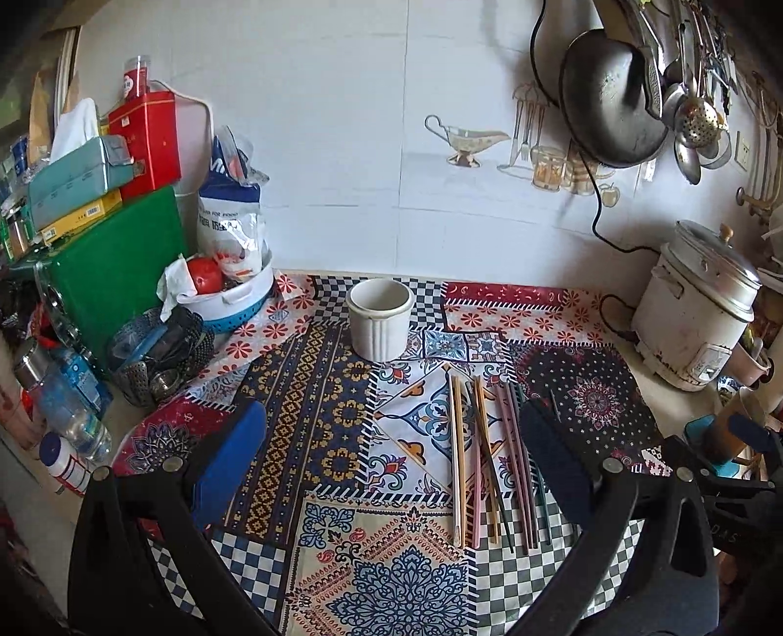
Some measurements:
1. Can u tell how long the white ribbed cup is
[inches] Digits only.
4.9
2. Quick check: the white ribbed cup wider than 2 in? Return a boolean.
true
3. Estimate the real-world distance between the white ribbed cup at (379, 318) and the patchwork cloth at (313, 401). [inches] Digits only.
5.5
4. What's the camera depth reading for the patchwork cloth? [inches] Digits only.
14.8
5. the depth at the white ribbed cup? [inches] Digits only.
15.0
